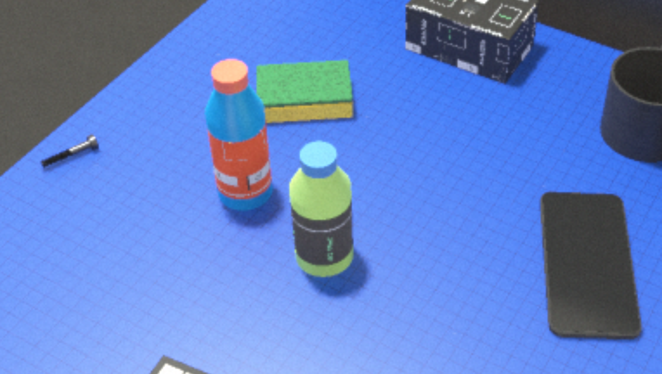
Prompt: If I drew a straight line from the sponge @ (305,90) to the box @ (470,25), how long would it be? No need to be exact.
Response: ~18 cm

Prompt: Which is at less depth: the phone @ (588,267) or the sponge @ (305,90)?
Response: The phone

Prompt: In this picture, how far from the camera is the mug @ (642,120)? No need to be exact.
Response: ~98 cm

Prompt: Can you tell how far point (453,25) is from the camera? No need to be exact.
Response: ~109 cm

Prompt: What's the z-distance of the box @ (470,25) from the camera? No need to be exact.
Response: ~108 cm

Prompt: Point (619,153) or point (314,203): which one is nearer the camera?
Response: Point (314,203)

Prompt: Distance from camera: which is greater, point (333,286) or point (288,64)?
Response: Point (288,64)

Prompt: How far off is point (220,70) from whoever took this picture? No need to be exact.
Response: ~91 cm

